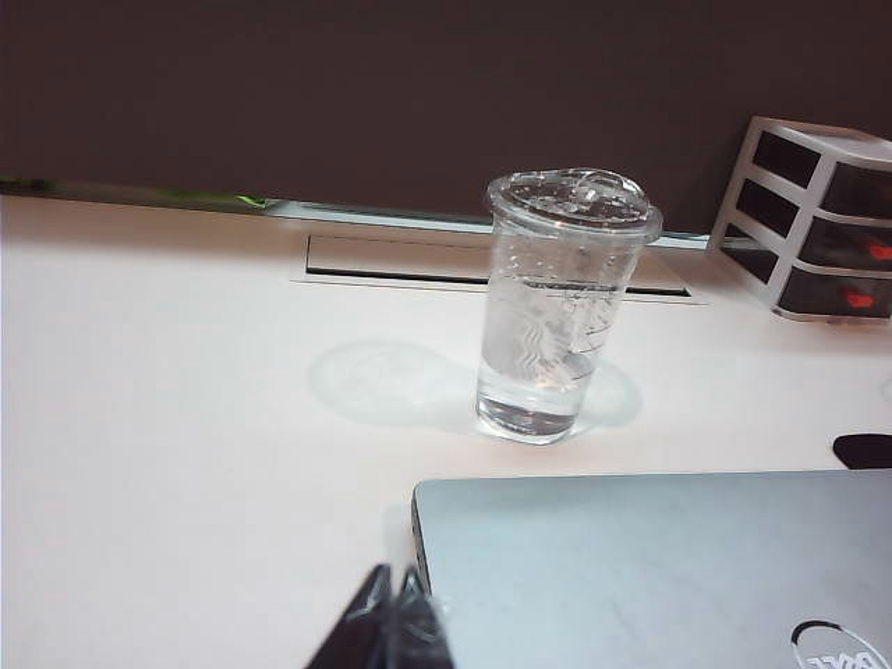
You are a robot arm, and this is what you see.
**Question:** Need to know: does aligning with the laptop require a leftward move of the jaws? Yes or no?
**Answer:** No.

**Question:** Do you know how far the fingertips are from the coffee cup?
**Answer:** 25.6 cm.

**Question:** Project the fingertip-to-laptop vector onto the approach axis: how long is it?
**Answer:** 13.7 cm.

